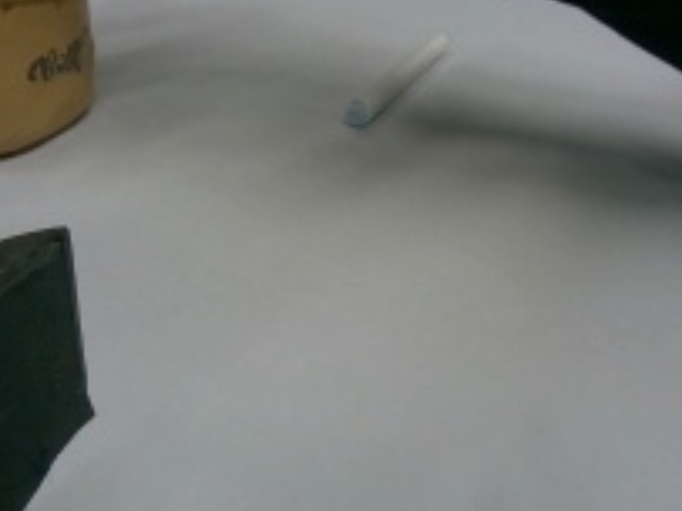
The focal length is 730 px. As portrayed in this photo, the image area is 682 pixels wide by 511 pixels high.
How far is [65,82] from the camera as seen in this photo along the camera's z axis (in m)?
0.291

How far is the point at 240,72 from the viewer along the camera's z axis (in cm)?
38.7

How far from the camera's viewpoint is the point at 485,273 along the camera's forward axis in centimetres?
26.9

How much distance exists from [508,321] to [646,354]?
48mm

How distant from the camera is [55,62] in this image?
282mm

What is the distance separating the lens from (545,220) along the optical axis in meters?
0.307

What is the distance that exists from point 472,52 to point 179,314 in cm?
31.7

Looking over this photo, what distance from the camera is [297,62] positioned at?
0.411 metres

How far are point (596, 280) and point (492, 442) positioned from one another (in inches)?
4.00

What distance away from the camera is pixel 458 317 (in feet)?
0.805

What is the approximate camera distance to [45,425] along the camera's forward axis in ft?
0.272

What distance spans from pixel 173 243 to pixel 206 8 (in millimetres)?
258

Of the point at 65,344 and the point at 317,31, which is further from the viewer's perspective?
the point at 317,31

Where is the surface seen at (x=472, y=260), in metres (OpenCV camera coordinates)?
(0.050, 0.002, 0.274)

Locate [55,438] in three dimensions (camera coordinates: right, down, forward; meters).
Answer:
(-0.032, 0.021, 0.085)

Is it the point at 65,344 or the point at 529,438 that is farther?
the point at 529,438

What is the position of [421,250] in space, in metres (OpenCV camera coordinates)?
(0.031, -0.002, 0.275)

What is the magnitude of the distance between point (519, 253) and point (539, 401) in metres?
0.079

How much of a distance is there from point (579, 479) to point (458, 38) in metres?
0.357

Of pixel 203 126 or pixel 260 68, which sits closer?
pixel 203 126

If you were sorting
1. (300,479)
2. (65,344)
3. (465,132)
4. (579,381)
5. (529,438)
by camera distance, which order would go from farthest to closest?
(465,132) → (579,381) → (529,438) → (300,479) → (65,344)

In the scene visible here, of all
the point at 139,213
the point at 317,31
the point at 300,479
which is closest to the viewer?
the point at 300,479

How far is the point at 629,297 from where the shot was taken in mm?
270
